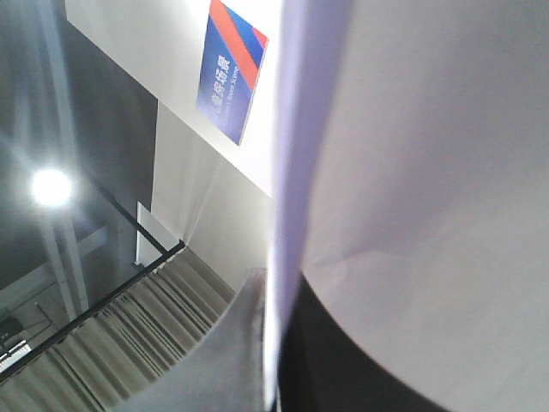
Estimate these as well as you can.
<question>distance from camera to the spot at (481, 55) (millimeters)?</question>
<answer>About 279 mm.</answer>
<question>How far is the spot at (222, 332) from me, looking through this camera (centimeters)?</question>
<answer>About 8.3 cm.</answer>
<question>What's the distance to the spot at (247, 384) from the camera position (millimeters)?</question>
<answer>About 65 mm.</answer>
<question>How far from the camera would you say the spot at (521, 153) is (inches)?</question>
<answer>About 11.0 in.</answer>
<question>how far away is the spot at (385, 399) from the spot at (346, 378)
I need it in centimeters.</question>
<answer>About 0.7 cm.</answer>
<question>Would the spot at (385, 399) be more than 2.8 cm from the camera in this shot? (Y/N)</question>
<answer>Y.</answer>
